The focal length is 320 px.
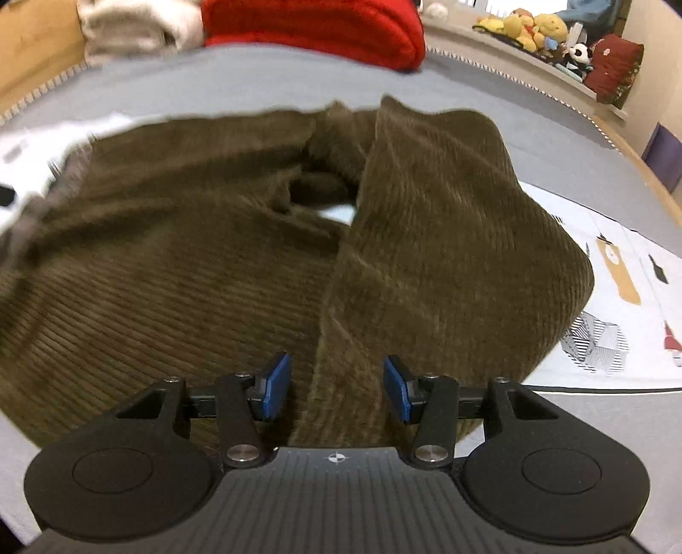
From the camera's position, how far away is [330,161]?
0.918ft

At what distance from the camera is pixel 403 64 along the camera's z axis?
0.627 m

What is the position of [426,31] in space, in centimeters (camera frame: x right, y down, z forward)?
(34.1, -98.0, 91.3)

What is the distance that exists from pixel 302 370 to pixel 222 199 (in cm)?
16.5

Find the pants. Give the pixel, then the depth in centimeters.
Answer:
(212, 255), 22.1 centimeters

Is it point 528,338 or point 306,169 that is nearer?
point 528,338

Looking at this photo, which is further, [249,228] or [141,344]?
[249,228]

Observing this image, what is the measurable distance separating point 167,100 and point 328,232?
0.452 metres

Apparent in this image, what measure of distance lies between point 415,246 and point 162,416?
0.178 m

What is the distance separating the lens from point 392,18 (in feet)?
1.745

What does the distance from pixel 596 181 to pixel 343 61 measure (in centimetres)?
64.4

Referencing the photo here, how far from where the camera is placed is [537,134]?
0.565m

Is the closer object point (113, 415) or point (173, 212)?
point (113, 415)

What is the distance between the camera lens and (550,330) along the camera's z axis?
6.59 inches

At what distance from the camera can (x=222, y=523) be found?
0.037m

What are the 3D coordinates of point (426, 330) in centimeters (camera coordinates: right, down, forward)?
(4.9, 2.7, 17.4)

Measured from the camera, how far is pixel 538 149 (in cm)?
50.7

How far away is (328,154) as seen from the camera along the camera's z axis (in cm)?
27.9
